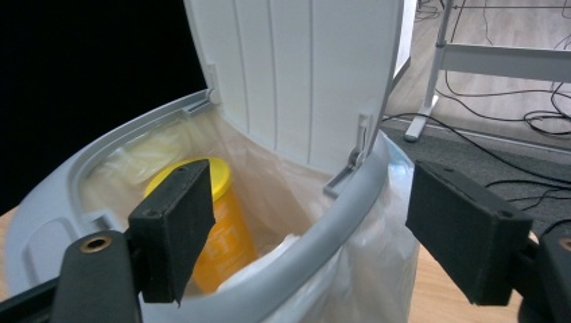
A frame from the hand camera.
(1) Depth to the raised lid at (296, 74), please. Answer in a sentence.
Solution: The raised lid at (296, 74) is at a depth of 18.1 centimeters.
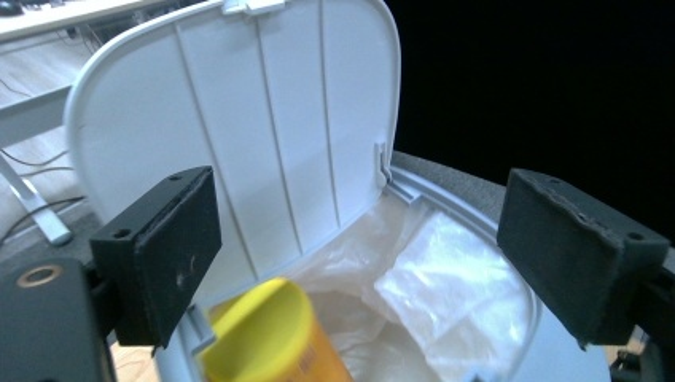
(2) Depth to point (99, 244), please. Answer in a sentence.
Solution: Point (99, 244) is at a depth of 6.6 centimeters.
